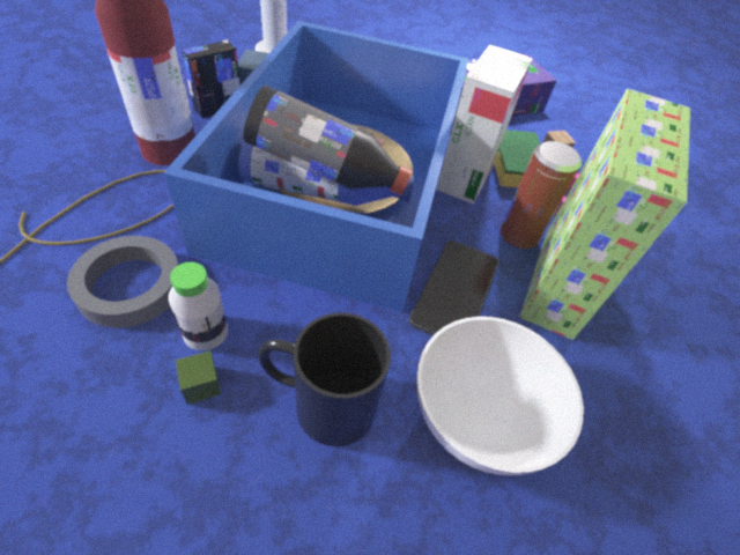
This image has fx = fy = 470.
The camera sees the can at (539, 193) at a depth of 54.2 centimetres.
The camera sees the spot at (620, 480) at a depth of 43.8 centimetres.
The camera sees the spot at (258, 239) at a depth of 50.1 centimetres.
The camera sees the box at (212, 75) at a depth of 68.7 centimetres.
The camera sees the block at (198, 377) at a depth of 42.6 centimetres.
